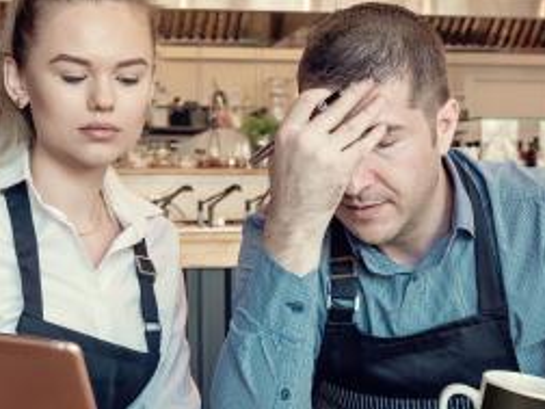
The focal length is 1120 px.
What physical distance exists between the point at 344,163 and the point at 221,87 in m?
8.01

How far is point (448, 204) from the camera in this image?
5.51ft

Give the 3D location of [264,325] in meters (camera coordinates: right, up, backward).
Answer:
(-0.01, -0.15, -1.40)

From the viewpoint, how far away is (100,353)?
58.0 inches

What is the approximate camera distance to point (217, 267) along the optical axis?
344 cm

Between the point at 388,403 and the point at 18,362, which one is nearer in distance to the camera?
the point at 18,362

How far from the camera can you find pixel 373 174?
152 centimetres

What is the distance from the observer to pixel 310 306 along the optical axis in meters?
1.39

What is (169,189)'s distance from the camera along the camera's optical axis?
6.91 metres

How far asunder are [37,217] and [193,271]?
189cm

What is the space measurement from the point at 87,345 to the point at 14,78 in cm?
44

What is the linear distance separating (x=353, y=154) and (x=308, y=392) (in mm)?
323

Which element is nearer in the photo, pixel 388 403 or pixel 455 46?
pixel 388 403

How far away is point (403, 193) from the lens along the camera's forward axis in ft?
5.03

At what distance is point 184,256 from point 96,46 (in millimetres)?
1852

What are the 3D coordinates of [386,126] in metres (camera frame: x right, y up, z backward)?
(0.15, 0.10, -1.48)

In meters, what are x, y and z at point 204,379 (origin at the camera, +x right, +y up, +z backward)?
(-0.21, -0.53, -3.38)

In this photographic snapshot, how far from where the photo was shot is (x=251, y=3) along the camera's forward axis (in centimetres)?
591

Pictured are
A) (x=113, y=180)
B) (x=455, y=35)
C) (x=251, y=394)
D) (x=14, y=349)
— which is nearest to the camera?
(x=14, y=349)

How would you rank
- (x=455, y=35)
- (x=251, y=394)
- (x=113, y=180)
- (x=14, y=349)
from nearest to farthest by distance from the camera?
(x=14, y=349) → (x=251, y=394) → (x=113, y=180) → (x=455, y=35)

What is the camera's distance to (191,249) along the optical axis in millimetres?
3387

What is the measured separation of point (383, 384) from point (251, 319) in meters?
0.27

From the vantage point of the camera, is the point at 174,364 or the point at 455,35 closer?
the point at 174,364
